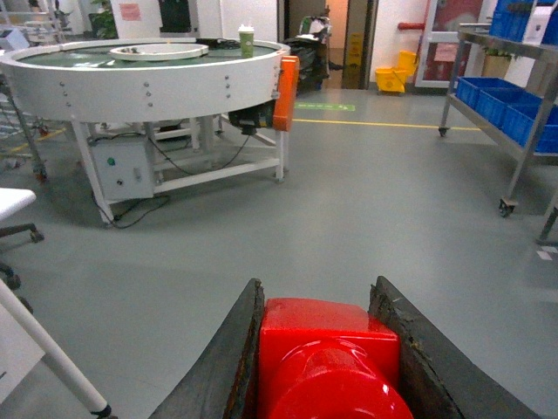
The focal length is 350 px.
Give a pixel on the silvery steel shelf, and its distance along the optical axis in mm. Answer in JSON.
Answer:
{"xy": [527, 144], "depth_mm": 1880}

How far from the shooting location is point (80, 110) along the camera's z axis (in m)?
1.611

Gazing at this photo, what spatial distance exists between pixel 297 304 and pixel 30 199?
0.842 m

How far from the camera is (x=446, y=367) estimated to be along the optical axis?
66mm

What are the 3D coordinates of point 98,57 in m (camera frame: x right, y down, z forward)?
(-1.117, -0.973, 2.106)

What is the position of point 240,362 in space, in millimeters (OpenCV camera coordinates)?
(-8, 28, 67)

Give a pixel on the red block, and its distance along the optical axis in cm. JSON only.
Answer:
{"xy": [327, 350], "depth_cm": 7.3}

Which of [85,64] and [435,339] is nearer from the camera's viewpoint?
[435,339]

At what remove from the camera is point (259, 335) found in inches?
3.02

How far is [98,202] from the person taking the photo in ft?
6.206

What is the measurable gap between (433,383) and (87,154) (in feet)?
6.501

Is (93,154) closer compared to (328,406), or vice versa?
(328,406)

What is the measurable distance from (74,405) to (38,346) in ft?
1.305

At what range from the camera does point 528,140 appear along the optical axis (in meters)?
1.873

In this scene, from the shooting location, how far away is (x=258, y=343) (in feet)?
0.256

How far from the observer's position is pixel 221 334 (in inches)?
2.90

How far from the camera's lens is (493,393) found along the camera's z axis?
0.063 m

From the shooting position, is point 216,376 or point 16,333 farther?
point 16,333

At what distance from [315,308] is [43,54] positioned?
2817 mm
